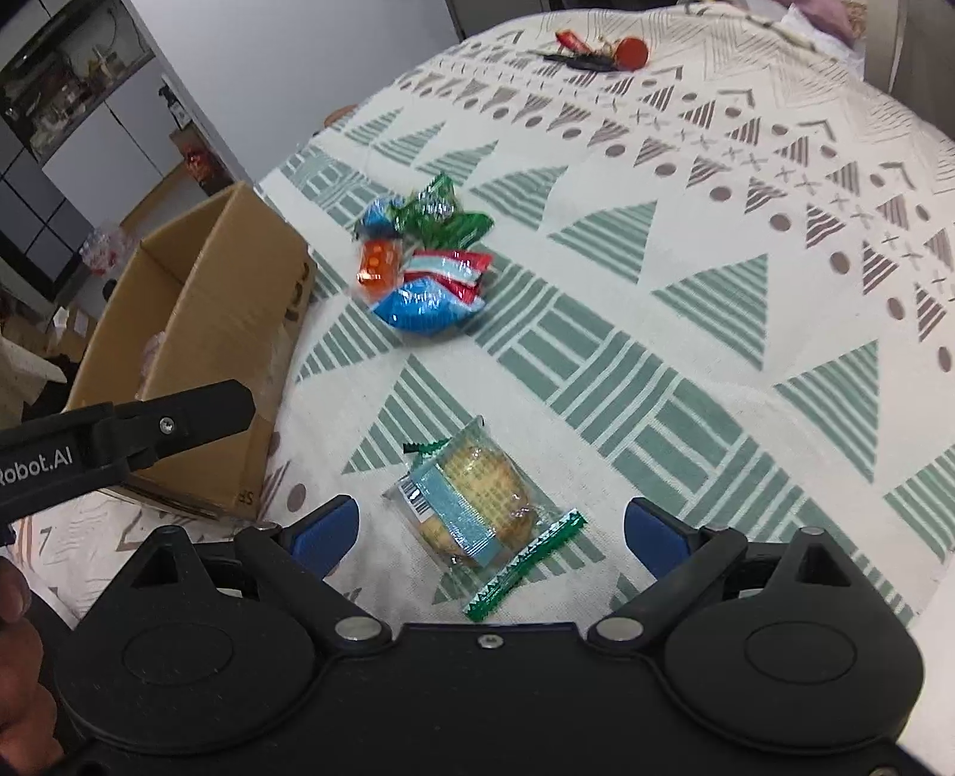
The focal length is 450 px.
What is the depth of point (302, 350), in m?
0.282
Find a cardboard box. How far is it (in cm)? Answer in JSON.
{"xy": [224, 279], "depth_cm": 21.7}
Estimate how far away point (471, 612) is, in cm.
17.0
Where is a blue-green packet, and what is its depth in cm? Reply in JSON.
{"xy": [472, 505], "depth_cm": 17.7}
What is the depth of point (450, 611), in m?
0.174
